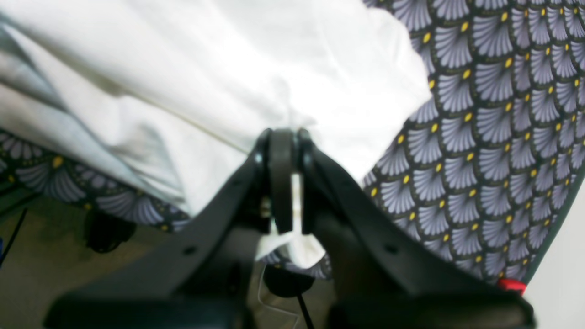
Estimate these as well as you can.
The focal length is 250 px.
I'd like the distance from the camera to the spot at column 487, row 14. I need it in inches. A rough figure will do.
~6 in
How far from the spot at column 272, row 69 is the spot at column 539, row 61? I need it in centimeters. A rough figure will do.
~19 cm
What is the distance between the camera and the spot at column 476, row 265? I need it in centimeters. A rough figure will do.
~21 cm
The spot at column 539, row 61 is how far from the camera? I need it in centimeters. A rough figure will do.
~18 cm
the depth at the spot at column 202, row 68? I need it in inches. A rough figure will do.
~5 in
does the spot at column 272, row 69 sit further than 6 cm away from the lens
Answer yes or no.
yes
